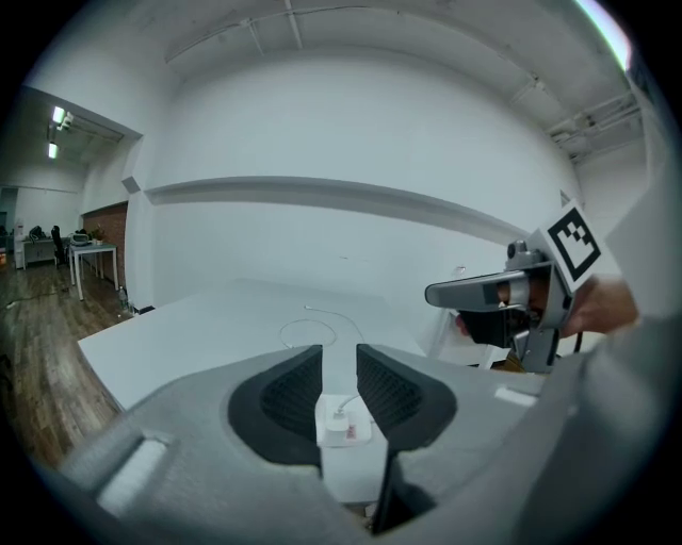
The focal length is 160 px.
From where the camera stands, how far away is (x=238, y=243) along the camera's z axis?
1.19m

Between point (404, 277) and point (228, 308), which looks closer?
point (228, 308)

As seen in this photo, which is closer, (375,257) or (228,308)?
(228,308)

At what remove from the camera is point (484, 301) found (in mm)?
119

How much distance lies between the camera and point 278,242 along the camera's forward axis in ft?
3.87

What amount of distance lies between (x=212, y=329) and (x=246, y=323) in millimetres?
122

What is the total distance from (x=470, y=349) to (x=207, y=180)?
2.85 m

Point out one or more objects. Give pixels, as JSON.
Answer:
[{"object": "charger", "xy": [339, 420]}]

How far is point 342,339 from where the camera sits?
0.53 m

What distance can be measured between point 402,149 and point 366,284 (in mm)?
1005

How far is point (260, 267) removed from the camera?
3.957 feet

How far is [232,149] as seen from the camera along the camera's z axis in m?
0.94

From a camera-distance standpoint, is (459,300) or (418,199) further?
(418,199)

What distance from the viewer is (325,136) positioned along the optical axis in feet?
3.01

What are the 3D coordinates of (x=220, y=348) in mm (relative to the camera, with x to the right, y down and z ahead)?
(-331, 222, 355)

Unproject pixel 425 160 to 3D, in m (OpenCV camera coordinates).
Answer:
(0.594, -0.752, 0.907)

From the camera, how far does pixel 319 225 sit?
1152mm

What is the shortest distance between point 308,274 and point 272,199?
65.3 centimetres
